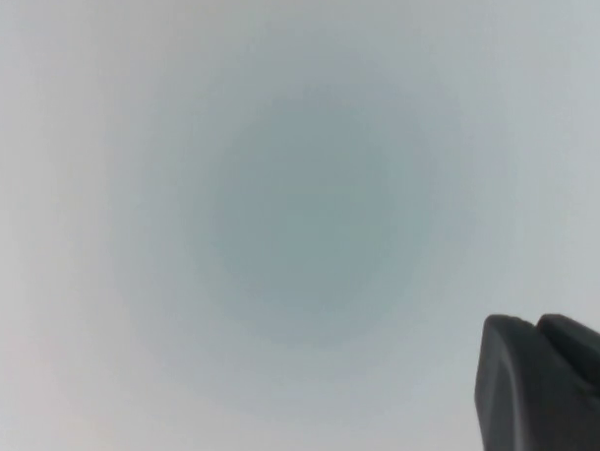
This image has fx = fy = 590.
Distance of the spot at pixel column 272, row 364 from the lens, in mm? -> 346 mm
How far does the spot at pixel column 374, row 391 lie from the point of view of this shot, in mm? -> 348 mm
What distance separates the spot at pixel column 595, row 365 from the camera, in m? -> 0.084 m
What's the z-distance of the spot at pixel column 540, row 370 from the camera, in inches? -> 3.1 in
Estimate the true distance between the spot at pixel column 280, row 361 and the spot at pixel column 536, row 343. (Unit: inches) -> 10.5 in
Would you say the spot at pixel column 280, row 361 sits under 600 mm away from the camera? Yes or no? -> yes
